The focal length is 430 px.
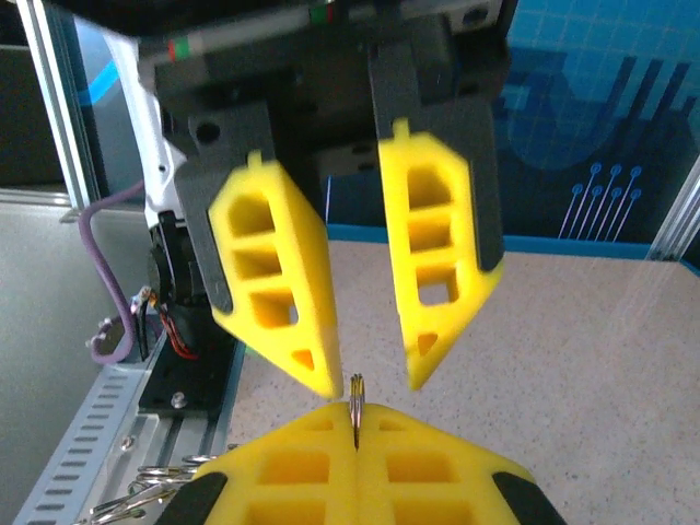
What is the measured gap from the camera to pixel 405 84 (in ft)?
0.31

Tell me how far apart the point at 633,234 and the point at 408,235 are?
870mm

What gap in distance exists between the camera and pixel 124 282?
530 millimetres

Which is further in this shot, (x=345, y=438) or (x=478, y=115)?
(x=478, y=115)

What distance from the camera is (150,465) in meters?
0.33

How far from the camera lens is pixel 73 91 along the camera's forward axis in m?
0.60

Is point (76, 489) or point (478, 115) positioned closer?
point (478, 115)

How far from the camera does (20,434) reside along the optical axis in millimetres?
345

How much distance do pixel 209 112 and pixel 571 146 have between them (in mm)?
730

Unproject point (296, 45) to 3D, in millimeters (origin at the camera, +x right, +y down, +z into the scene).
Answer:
(-13, -51, 98)

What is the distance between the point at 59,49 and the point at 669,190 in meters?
0.98

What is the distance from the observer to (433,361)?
10.7cm

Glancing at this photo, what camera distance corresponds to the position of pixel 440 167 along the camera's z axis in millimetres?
98

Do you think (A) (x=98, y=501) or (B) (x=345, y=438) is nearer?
(B) (x=345, y=438)

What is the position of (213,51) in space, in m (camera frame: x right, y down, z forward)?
(-0.033, -0.051, 0.101)

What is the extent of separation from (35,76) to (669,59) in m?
0.94

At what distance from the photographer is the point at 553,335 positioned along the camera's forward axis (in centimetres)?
52.7
